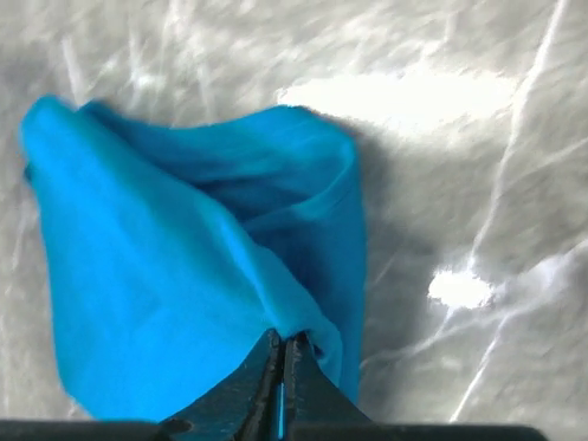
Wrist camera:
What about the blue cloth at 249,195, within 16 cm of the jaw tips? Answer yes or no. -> Yes.
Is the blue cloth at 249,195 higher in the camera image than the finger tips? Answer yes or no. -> Yes.
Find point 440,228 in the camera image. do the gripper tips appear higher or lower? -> Lower.
